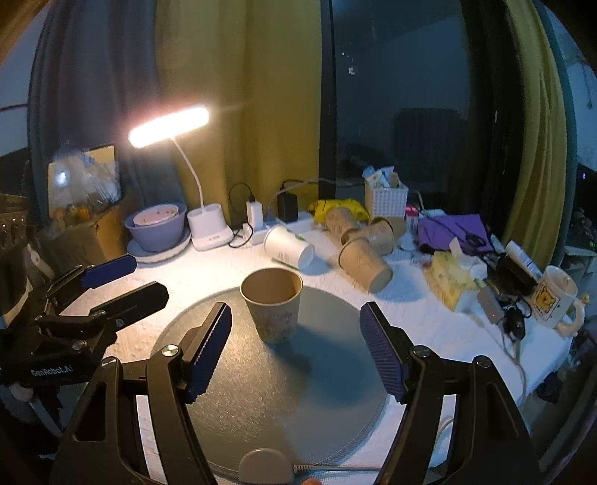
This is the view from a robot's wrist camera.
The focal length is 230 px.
Is the white basket near 386,198 nearer to the camera than the purple bowl near 158,227, or the other way round?
The purple bowl.
Between the white cup near 289,248 and the lit desk lamp near 209,228, which is nearer the lens?
The white cup.
Say whether the mat near 299,403 is located less than 11 in from the camera that shot this. True or false?
True.
Depth reading at the tissue pack near 450,280?
12.4 in.
Length of the straight line joining the white basket near 386,198 and the white cup near 289,248?
11.0 in.
Estimate how far from the lens the spot at 481,310 is.
11.2 in.
